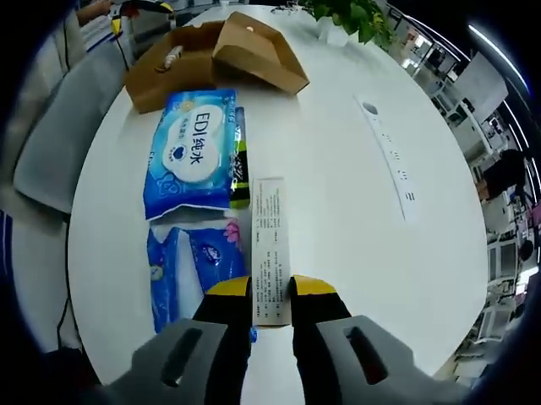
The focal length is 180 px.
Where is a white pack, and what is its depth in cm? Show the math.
Pixel: (270, 245)
Edge pixels: (252, 252), (288, 252)
Span in pixels = 288 - 252 = 36 px
Actual span ~ 2.6 cm
Depth = focal length * actual span / span in pixels = 180 * 2.6 / 36 = 13.0 cm
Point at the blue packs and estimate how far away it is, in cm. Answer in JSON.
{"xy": [193, 152], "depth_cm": 18.0}
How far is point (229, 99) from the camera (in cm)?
20.7
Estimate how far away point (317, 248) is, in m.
0.20
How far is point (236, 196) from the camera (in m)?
0.20
